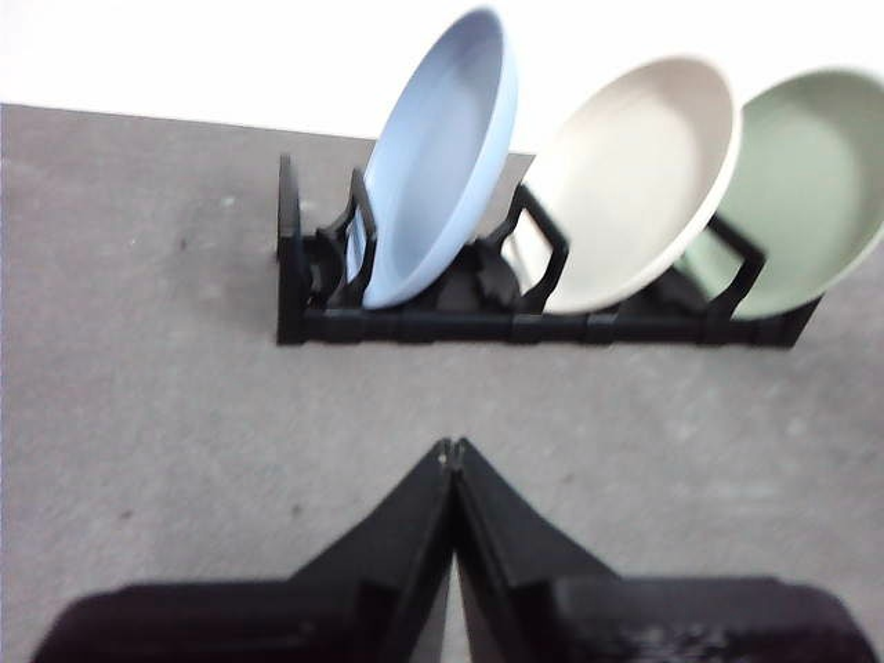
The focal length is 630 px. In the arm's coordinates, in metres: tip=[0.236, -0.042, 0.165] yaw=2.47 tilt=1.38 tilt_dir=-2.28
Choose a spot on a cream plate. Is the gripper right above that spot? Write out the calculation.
Cream plate: pixel (636, 181)
Where the gripper would land: below the picture
Offset right in the picture ≈ 0.146 m
Offset up in the picture ≈ 0.365 m
Picture right, in the arm's axes = (cos(yaw), sin(yaw)) = (cos(2.47), sin(2.47)) = (-0.783, 0.622)
Picture up, in the arm's axes = (-sin(yaw), cos(yaw)) = (-0.622, -0.783)
Move = offset right × picture right + offset up × picture up = 0.146 × (-0.783, 0.622) + 0.365 × (-0.622, -0.783) = (-0.341, -0.195) m
Goal = tip + move = (0.236, -0.042) + (-0.341, -0.195) = (-0.105, -0.237) m
Distance to move = √((-0.341)² + (-0.195)²) = 0.393 m
Lined up (within 0.02 m)? 0.393 ≥ 0.02, so no
